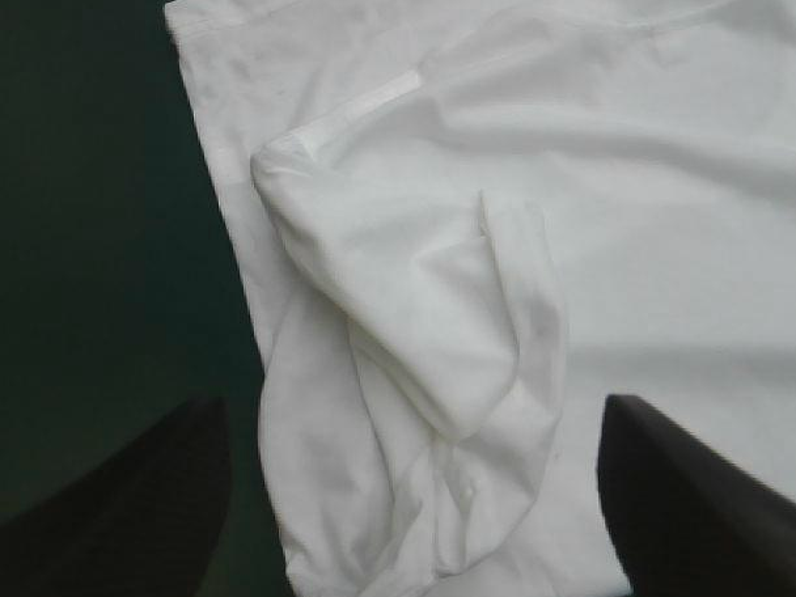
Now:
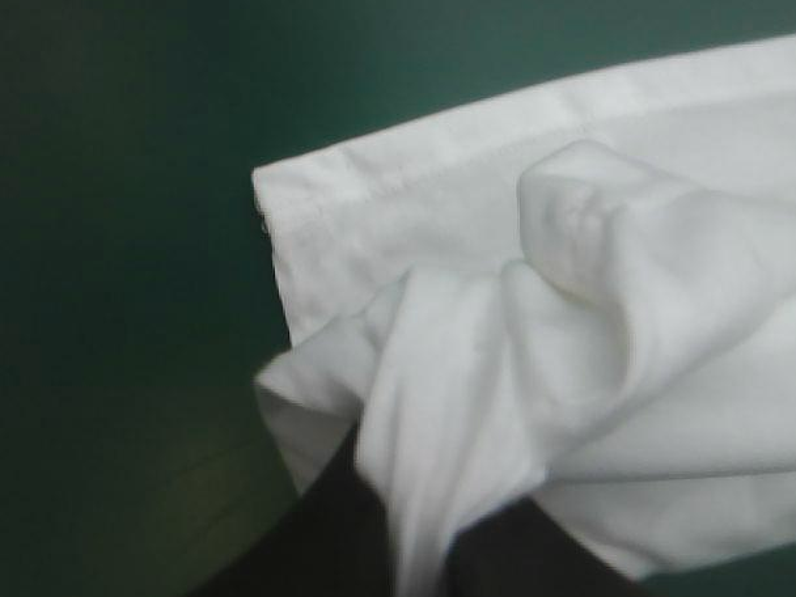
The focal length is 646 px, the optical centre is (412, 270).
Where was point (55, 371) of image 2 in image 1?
[13, 138]
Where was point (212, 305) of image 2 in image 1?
[132, 91]
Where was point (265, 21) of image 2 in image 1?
out of view
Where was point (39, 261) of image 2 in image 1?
[5, 64]
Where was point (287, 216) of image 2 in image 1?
[188, 32]
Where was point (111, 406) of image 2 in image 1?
[55, 161]
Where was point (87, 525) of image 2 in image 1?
[32, 244]
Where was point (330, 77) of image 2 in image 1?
out of view
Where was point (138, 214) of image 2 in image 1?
[80, 31]
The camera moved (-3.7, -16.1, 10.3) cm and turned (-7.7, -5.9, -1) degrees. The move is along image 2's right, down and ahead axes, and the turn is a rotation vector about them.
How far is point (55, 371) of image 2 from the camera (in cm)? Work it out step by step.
In image 1: (13, 138)
Lens distortion: small
Corrected for the turn = (13, 138) rotated by (7.7, 5.9, 1) degrees = (90, 48)
Parallax in y = 48 − 371 = -323 px
Pixels from centre = 48 − 270 = -222 px
Depth = (focal length × move down − pixels from centre × move ahead) ÷ parallax = (646 × (-16.1) − (-222) × 10.3) ÷ (-323) = (-10400.6 − (-2286.6)) ÷ (-323) = -8114 ÷ (-323) = 25.1 cm
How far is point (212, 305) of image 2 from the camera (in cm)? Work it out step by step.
In image 1: (132, 91)
Lens distortion: small
Corrected for the turn = (132, 91) rotated by (7.7, 5.9, 1) degrees = (201, -2)
Parallax in y = -2 − 305 = -307 px
Pixels from centre = -2 − 270 = -272 px
Depth = (focal length × move down − pixels from centre × move ahead) ÷ parallax = (646 × (-16.1) − (-272) × 10.3) ÷ (-307) = (-10400.6 − (-2801.6)) ÷ (-307) = -7599 ÷ (-307) = 24.8 cm
